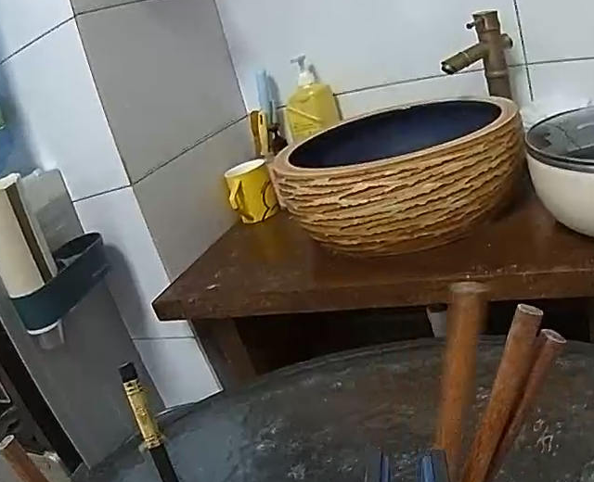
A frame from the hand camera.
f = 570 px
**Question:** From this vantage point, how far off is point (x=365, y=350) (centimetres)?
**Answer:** about 60.9cm

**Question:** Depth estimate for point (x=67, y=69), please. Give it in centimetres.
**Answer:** about 87.3cm

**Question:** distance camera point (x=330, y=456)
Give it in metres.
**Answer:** about 0.473m

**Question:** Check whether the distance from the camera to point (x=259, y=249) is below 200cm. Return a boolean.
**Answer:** true

